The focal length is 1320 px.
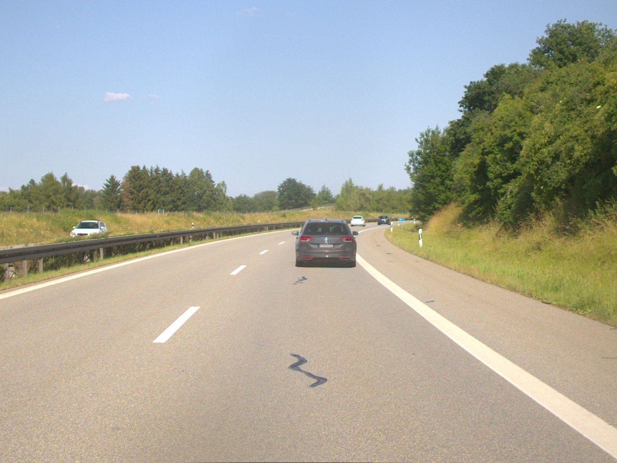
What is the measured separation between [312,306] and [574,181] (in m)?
29.3

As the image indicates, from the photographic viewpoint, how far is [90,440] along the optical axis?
29.3 feet

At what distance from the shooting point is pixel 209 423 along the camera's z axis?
967 cm

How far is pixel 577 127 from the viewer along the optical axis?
141 feet

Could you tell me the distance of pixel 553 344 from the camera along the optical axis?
1595 centimetres

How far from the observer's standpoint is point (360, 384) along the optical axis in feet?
39.5

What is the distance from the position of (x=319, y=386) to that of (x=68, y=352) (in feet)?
12.4

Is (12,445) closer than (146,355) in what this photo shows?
Yes

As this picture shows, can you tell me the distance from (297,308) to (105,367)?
8.45 m

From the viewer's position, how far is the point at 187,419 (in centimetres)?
991

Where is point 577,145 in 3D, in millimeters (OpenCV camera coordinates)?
(8665, -2751, 42674)

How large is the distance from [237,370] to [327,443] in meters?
4.14

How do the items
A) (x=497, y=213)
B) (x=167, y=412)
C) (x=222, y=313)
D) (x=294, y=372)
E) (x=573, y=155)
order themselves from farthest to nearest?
(x=497, y=213) > (x=573, y=155) > (x=222, y=313) > (x=294, y=372) > (x=167, y=412)

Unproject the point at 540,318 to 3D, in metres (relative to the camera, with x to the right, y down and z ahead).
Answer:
(3.46, 1.28, 19.77)

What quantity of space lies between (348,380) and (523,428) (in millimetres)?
2841

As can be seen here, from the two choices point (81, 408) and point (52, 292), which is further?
point (52, 292)

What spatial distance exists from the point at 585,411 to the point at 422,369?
2819 millimetres

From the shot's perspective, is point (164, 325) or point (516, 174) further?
point (516, 174)

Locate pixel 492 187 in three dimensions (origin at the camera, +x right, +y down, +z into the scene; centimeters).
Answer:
(985, -235, 7089)

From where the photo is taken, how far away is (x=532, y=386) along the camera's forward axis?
1195cm

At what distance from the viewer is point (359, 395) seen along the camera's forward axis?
11228mm

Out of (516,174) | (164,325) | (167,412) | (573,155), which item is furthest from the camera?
(516,174)

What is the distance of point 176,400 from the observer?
10.8m
